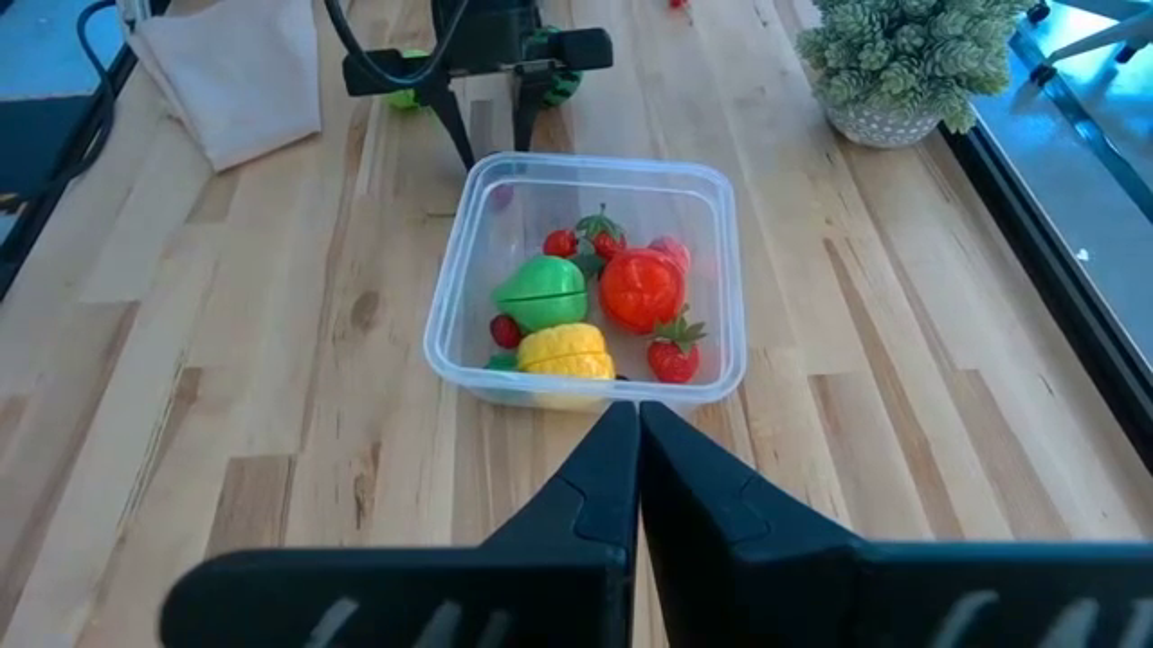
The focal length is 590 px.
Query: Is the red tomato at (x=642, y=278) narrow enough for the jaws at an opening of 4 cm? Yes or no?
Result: no
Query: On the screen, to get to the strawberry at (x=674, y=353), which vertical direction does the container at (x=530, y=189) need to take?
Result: down
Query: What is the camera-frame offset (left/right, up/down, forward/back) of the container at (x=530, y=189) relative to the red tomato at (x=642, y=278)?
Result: 7.2 cm left, 6.2 cm up, 3.4 cm forward
